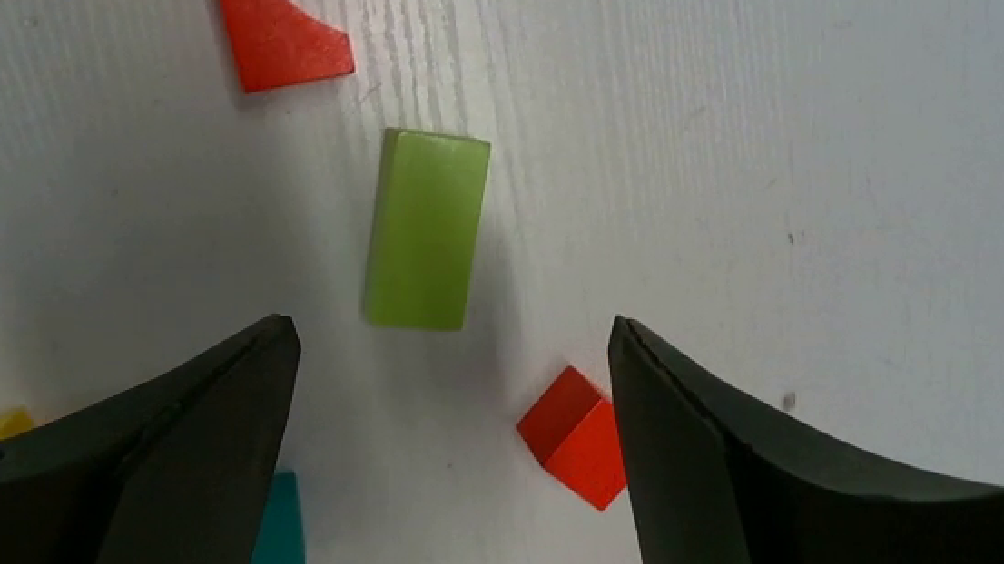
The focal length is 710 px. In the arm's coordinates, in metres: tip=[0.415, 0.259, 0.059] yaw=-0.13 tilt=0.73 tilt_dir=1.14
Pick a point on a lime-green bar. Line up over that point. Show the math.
Lime-green bar: pixel (427, 229)
Going straight down, the gripper lands at: (421, 293)
Gap right in the image ≈ 0.002 m
Gap up in the image ≈ 0.017 m
Image right, in the arm's axes = (cos(yaw), sin(yaw)) = (cos(-0.13), sin(-0.13)) = (0.992, -0.130)
Image up, in the arm's axes = (-sin(yaw), cos(yaw)) = (0.130, 0.992)
Move = gap right * image right + gap up * image up = 0.002 * (0.992, -0.130) + 0.017 * (0.130, 0.992) = (0.004, 0.017) m
New position = tip + move = (0.415, 0.259) + (0.004, 0.017) = (0.419, 0.276) m
Length of the move = sqrt(0.004^2 + 0.017^2) = 0.017 m
Lined up before moving (within 0.02 m)? 0.017 < 0.02, so yes
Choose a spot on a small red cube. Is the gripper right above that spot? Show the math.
Small red cube: pixel (574, 436)
Going straight down, the gripper lands at: (421, 293)
Gap right in the image ≈ 0.039 m
Gap up in the image ≈ -0.038 m
Image right, in the arm's axes = (cos(yaw), sin(yaw)) = (cos(-0.13), sin(-0.13)) = (0.992, -0.130)
Image up, in the arm's axes = (-sin(yaw), cos(yaw)) = (0.130, 0.992)
Move = gap right * image right + gap up * image up = 0.039 * (0.992, -0.130) + (-0.038) * (0.130, 0.992) = (0.034, -0.043) m
New position = tip + move = (0.415, 0.259) + (0.034, -0.043) = (0.449, 0.216) m
Length of the move = sqrt(0.034^2 + (-0.043)^2) = 0.055 m
Lined up (within 0.02 m)? 0.055 >= 0.02, so no
